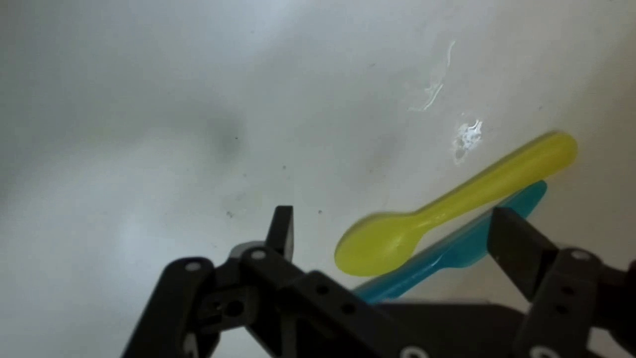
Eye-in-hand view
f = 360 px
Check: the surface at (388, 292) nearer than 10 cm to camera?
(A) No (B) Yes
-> A
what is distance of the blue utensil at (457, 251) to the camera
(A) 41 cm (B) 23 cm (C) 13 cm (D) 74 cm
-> B
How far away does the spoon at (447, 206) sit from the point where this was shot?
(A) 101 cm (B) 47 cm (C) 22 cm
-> C
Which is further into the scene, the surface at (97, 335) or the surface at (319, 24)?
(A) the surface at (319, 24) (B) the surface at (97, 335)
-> B
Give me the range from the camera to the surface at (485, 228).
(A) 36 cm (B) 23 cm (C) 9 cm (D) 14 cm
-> B
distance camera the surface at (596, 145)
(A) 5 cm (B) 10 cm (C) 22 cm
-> C
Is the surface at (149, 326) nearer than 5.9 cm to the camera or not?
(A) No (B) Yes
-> A
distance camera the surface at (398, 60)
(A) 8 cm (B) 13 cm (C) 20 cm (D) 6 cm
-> C
